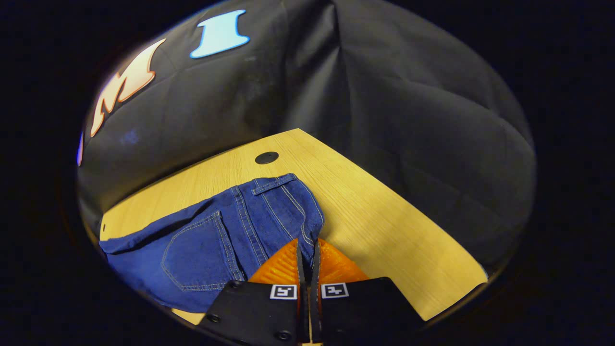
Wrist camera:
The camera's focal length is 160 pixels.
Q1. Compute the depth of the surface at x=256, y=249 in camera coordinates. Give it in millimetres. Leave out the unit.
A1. 148

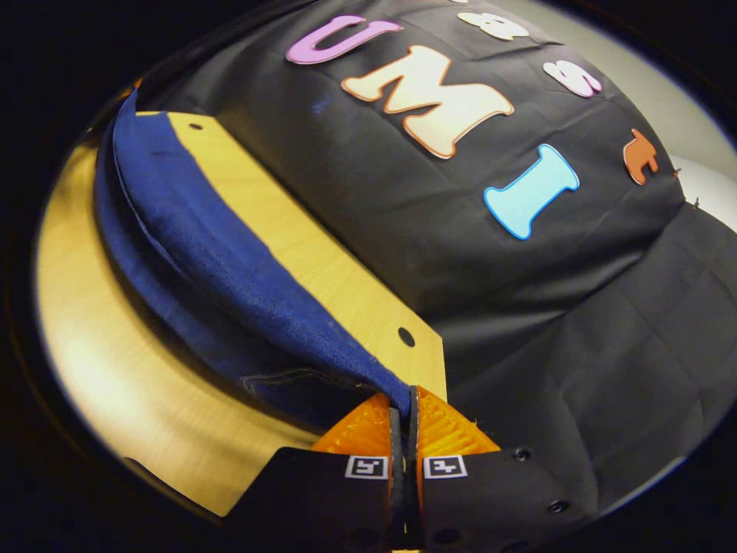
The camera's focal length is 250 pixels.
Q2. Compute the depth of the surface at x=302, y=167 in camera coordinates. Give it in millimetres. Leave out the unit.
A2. 510

